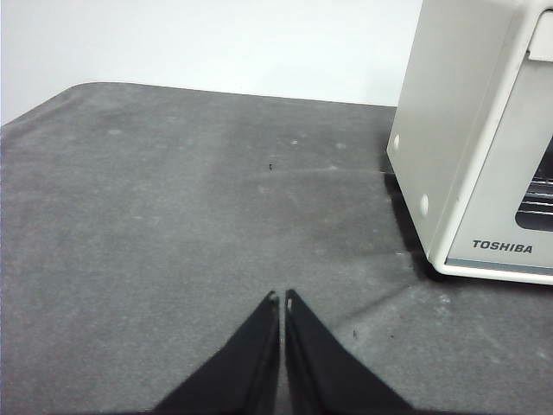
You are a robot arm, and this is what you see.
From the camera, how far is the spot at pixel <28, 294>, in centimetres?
27.1
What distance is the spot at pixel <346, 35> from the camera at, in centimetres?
62.5
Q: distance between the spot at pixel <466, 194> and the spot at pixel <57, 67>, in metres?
0.673
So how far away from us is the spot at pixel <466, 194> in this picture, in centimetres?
25.5
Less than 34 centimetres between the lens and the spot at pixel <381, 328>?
Yes
